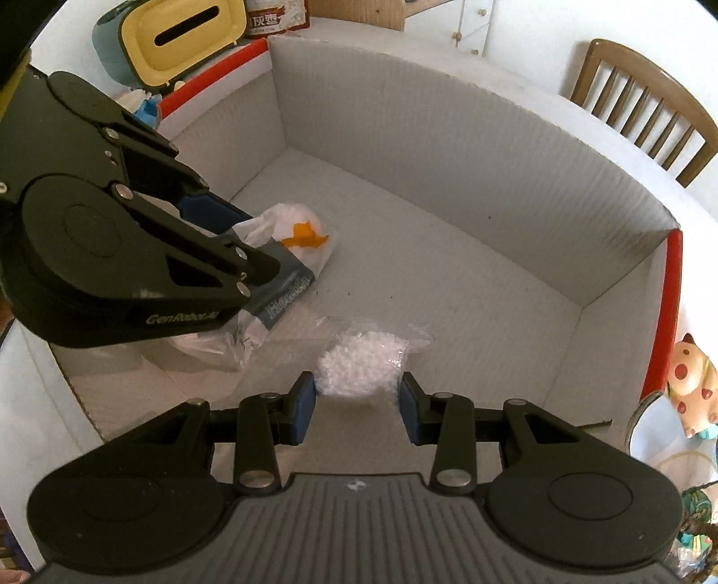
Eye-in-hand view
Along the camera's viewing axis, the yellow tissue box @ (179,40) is 0.280 meters out.
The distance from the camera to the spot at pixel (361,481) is 0.056 meters.
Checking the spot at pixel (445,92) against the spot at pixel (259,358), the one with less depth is the spot at pixel (445,92).
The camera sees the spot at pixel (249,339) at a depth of 0.192 meters.
